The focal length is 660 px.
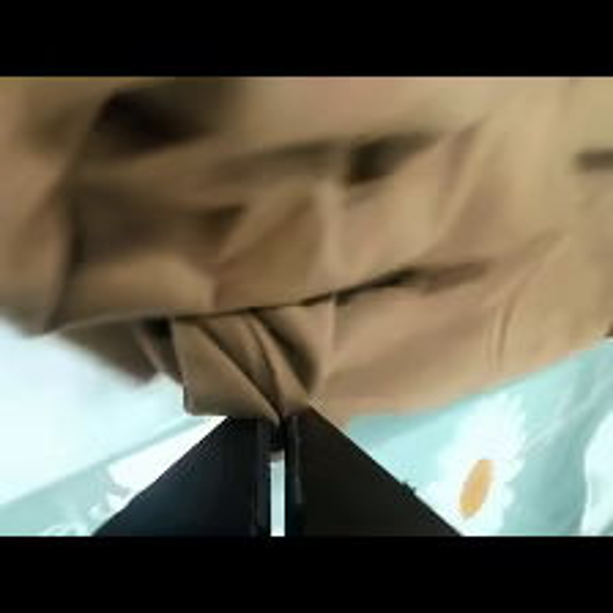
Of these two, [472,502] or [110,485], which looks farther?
[472,502]

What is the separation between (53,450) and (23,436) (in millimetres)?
11

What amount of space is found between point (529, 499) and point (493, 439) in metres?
0.096

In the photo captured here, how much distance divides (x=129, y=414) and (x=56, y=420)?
0.024m

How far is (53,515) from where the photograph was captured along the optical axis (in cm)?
19.6

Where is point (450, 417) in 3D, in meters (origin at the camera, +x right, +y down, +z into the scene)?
(0.089, 0.054, 0.356)

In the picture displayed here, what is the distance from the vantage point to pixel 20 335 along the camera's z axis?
0.565 feet

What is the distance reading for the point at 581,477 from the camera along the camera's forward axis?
0.541m

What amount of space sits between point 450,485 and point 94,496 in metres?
0.232

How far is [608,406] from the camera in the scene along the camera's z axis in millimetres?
545

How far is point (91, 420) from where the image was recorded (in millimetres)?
196

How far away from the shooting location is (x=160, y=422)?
0.215 meters

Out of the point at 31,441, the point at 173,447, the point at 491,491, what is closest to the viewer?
the point at 31,441

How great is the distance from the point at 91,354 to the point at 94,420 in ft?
0.071

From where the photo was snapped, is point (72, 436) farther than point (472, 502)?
No

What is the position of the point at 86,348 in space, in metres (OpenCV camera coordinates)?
(-0.057, 0.009, 0.188)

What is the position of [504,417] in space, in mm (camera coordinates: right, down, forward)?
(136, 62, 407)

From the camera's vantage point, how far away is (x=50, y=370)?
182mm

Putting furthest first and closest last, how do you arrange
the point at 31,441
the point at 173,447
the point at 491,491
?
the point at 491,491, the point at 173,447, the point at 31,441

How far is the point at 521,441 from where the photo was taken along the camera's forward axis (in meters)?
0.434

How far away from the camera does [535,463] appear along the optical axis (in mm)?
461

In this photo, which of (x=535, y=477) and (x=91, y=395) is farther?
(x=535, y=477)
